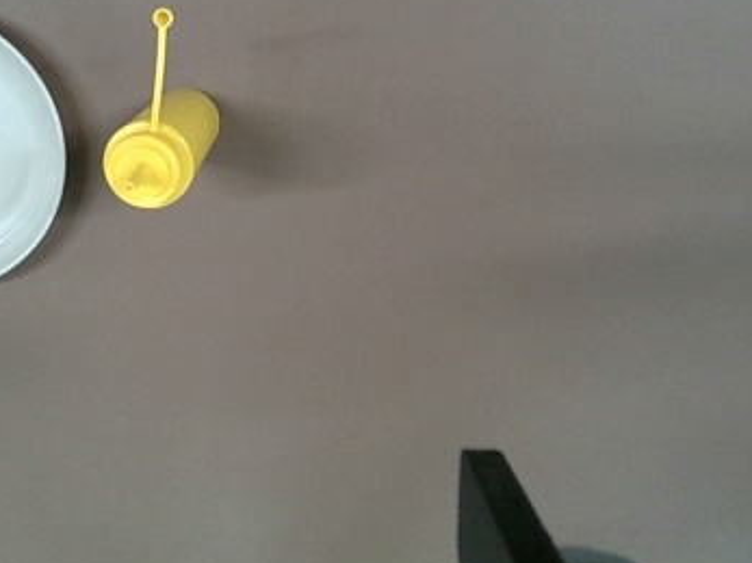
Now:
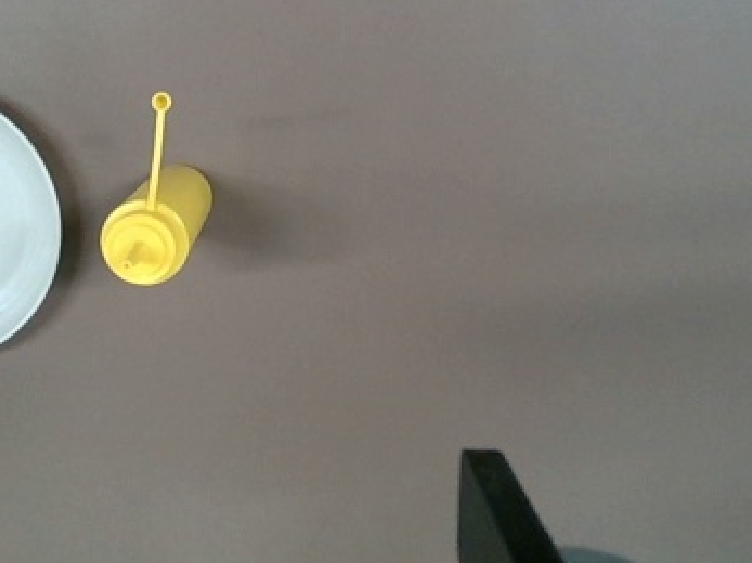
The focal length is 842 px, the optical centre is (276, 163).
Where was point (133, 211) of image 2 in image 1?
[135, 132]
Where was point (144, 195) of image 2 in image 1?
[147, 117]
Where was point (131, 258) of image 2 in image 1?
[133, 180]
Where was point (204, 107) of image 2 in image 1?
[210, 27]
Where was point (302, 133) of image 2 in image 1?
[311, 53]
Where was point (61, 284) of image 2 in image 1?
[68, 209]
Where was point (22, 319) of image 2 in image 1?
[29, 246]
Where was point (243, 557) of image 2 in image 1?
[255, 480]
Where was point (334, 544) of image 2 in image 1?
[346, 468]
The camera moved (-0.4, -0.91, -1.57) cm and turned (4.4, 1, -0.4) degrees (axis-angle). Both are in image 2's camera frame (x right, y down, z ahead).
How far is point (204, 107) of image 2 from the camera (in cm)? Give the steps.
Match in image 1: (210, 27)
Lens distortion: small
Corrected for the turn = (210, 27) rotated by (-4.4, -1, 0.4) degrees = (197, 92)
Disparity in y = 92 - 107 = -15 px
Pixels from centre = 92 - 163 = -71 px
Depth = (focal length * move down - pixels from centre * move ahead) / disparity = (842 * (-0.91) - (-71) * (-1.57)) / (-15) = (-766.22 - 111.47) / (-15) = -877.69 / (-15) = 58.5 cm
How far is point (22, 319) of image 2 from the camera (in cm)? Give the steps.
Match in image 1: (29, 246)
Lens distortion: small
Corrected for the turn = (29, 246) rotated by (-4.4, -1, 0.4) degrees = (9, 311)
Disparity in x = 9 - 22 = -13 px
Pixels from centre = 9 - 276 = -267 px
Depth = (focal length * move right - pixels from centre * move ahead) / disparity = (842 * (-0.4) - (-267) * (-1.57)) / (-13) = (-336.8 - 419.19) / (-13) = -755.99 / (-13) = 58.2 cm
